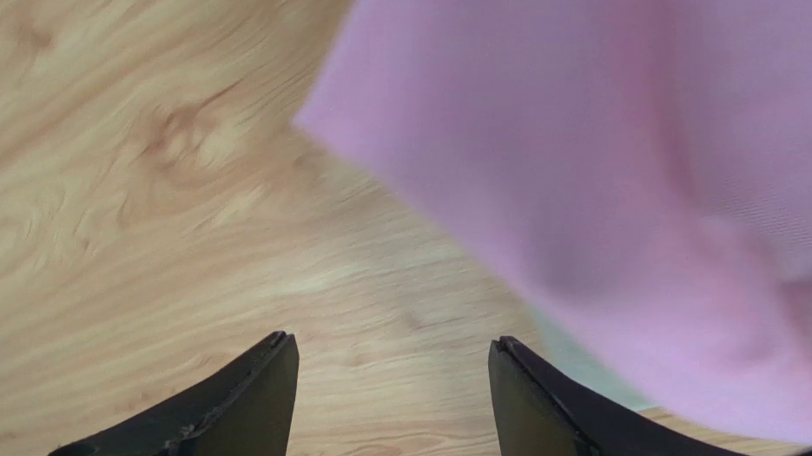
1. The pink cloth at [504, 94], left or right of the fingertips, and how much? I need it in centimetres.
right 3.4
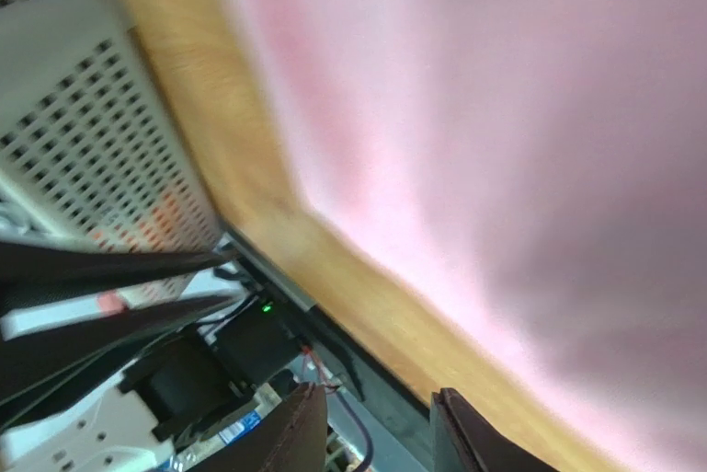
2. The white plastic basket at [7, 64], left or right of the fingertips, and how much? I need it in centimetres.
left 17.4
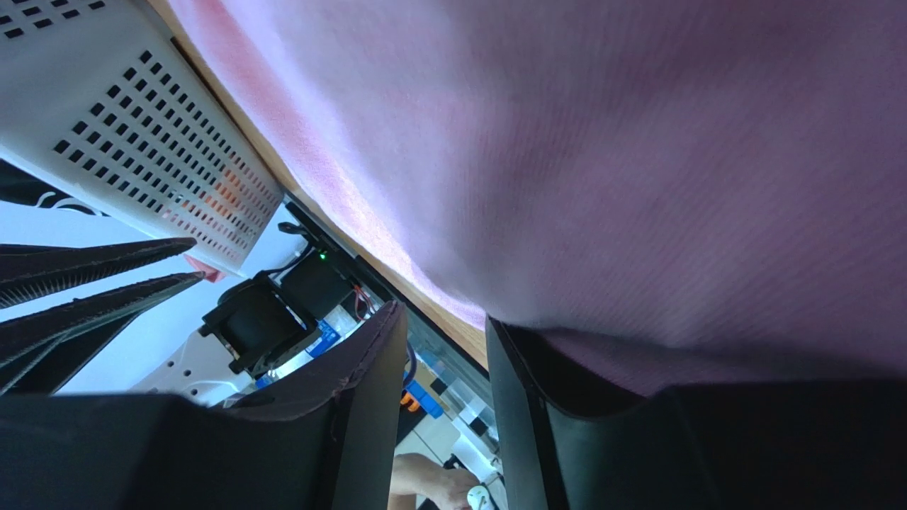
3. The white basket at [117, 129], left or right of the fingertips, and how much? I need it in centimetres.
left 20.2
